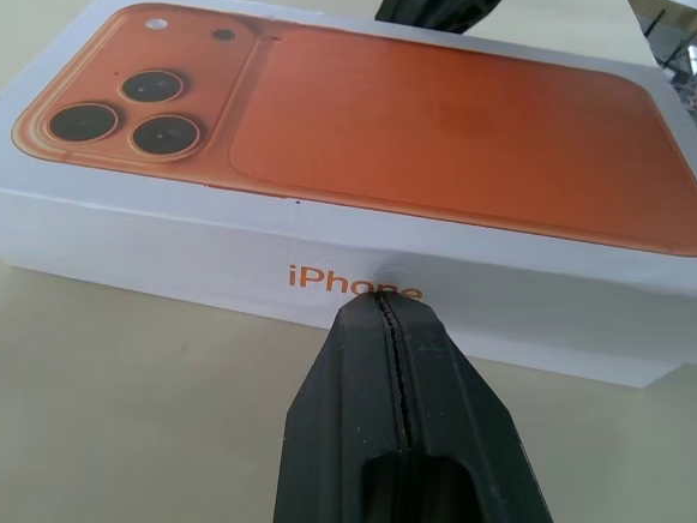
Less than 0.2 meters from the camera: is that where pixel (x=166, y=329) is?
yes

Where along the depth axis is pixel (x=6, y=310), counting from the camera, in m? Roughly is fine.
Its depth is about 0.11 meters.

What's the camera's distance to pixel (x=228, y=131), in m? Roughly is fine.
About 0.11 meters from the camera.

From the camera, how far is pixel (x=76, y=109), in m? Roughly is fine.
Close to 0.11 meters.

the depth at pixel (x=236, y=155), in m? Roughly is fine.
The depth is 0.10 meters.

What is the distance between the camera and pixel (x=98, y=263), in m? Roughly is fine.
Approximately 0.11 meters.

